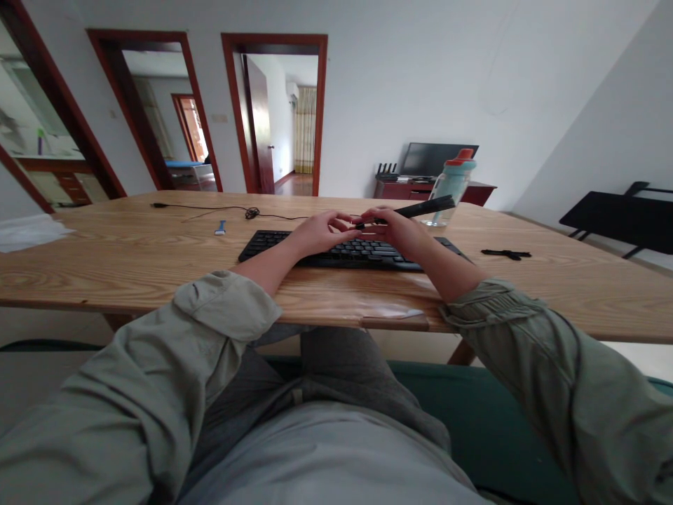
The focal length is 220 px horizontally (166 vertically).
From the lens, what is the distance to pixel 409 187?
2.431m

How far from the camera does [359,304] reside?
31.0 centimetres

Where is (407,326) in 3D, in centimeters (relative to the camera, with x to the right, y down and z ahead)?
(8.8, 12.3, 28.6)

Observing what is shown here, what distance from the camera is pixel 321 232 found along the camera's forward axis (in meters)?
0.329

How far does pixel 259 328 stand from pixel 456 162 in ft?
1.990

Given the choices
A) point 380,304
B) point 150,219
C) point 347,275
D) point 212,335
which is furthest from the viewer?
point 150,219

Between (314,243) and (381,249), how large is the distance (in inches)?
6.32

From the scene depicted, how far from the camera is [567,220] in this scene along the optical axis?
2.257 meters

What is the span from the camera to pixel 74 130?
1586mm

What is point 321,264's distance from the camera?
380 mm

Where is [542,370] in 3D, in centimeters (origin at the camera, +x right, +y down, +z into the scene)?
(18.4, 14.1, 21.8)

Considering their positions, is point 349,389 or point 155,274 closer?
point 155,274

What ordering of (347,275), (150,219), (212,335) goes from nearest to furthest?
(212,335)
(347,275)
(150,219)

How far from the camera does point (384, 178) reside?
8.004 ft

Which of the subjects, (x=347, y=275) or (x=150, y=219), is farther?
(x=150, y=219)

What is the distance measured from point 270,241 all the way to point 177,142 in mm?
7038

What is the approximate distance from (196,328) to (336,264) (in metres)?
0.242

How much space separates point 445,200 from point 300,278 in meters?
0.256

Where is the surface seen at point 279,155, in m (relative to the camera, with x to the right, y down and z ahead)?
(-1.266, -2.815, 4.596)

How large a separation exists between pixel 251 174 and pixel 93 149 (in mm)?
1432

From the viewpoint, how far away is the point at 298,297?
1.013ft

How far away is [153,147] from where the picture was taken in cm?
223.1
